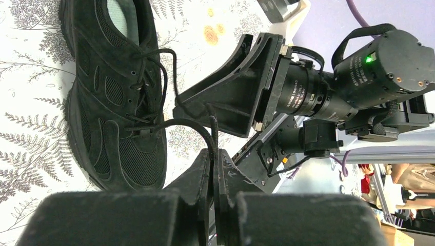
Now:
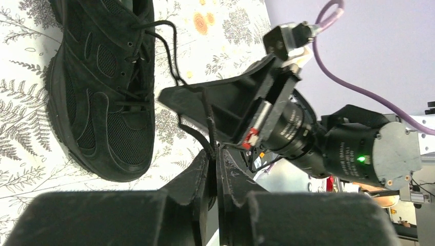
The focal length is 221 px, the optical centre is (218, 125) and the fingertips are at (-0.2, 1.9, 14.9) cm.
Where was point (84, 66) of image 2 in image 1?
[95, 98]
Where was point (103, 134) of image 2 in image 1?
[116, 159]
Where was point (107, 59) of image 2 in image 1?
[115, 88]
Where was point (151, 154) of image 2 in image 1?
[164, 173]
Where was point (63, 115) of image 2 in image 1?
[81, 143]
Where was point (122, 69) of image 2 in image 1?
[129, 97]
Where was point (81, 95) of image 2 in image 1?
[94, 124]
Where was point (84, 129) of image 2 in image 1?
[99, 156]
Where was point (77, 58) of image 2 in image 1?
[88, 91]
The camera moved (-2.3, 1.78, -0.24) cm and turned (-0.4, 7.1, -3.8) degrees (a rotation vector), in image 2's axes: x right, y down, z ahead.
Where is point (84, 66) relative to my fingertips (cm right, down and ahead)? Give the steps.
Match in image 1: (95, 98)
Lens distortion: small
Corrected for the turn = (95, 98) rotated by (0.4, -7.1, 3.8) degrees = (58, 84)
Disparity in x = 58 − 84 = -26 px
Pixels from centre = 58 − 218 = -160 px
Depth = (focal length × move right − pixels from centre × move ahead) / disparity = (221 × (-2.3) − (-160) × (-0.24)) / (-26) = (-508.3 − 38.4) / (-26) = -546.7 / (-26) = 21.0 cm
Right of the camera = (x − centre x) × depth / focal length = (84 − 218) × 21.0 / 221 = -12.7 cm
Down from the camera = (y − centre y) × depth / focal length = (66 − 125) × 21.0 / 221 = -5.6 cm
Offset = (right, down, depth) − fingertips = (-12.7, -5.6, 21.0) − (-0.2, 1.9, 14.9) = (-12.5, -7.5, 6.1) cm
Would the fingertips close on that exact spot? no
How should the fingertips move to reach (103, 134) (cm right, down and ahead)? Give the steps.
Match in image 1: (116, 159)
Lens distortion: small
Corrected for the turn = (116, 159) rotated by (0.4, -7.1, 3.8) degrees = (79, 151)
Disparity in x = 79 − 103 = -24 px
Pixels from centre = 79 − 218 = -139 px
Depth = (focal length × move right − pixels from centre × move ahead) / disparity = (221 × (-2.3) − (-139) × (-0.24)) / (-24) = (-508.3 − 33.36) / (-24) = -541.66 / (-24) = 22.6 cm
Right of the camera = (x − centre x) × depth / focal length = (103 − 218) × 22.6 / 221 = -11.8 cm
Down from the camera = (y − centre y) × depth / focal length = (134 − 125) × 22.6 / 221 = 0.9 cm
Offset = (right, down, depth) − fingertips = (-11.8, 0.9, 22.6) − (-0.2, 1.9, 14.9) = (-11.6, -1.0, 7.7) cm
Would the fingertips close on that exact spot? no
